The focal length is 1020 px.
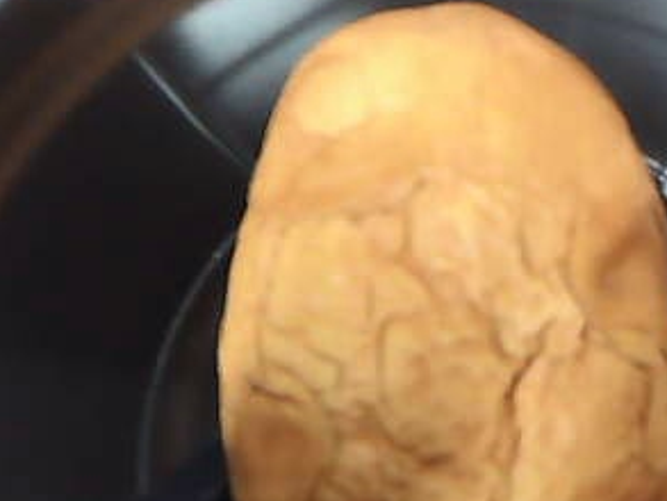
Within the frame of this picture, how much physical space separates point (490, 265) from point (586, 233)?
12 millimetres

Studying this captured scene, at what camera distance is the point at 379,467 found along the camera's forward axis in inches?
3.50

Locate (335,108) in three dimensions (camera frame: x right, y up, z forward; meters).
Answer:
(0.000, 0.015, 0.108)

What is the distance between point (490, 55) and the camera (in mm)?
106

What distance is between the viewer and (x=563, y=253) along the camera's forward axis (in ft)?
0.31

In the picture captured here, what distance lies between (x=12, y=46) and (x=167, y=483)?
6.1cm

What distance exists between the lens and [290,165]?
0.11 m

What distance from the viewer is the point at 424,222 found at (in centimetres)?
9.4

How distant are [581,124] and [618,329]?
0.076 ft

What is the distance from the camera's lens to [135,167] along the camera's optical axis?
15.5 centimetres

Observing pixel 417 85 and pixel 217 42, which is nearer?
pixel 417 85

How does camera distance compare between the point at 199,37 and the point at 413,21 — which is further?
the point at 199,37

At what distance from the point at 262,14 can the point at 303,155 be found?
46 millimetres

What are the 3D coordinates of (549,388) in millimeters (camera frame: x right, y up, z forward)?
(19, -12, 88)

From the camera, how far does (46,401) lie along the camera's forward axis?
0.15 metres

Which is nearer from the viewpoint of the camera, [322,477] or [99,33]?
[322,477]

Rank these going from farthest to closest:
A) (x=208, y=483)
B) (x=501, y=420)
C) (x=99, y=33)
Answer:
(x=99, y=33) → (x=208, y=483) → (x=501, y=420)

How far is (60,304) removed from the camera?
0.15 meters

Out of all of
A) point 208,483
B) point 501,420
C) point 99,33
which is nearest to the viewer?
point 501,420

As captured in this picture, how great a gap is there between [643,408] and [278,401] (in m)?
0.03

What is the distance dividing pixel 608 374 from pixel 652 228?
0.02m

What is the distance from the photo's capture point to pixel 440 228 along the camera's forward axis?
3.68 inches

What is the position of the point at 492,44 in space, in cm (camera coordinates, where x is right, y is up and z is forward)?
(1.7, 2.2, 10.7)
